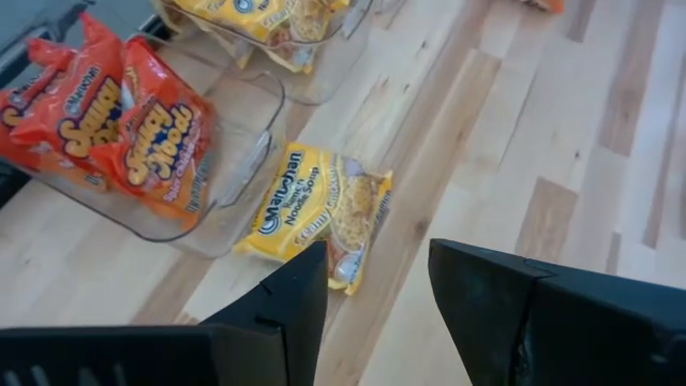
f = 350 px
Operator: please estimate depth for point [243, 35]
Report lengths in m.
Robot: 0.395
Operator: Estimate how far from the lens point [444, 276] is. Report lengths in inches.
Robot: 3.6
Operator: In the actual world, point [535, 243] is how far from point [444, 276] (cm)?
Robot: 31.5
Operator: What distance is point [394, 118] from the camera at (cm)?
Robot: 41.2
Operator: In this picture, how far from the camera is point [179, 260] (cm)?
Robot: 33.9
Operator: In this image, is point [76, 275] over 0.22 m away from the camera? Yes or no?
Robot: Yes
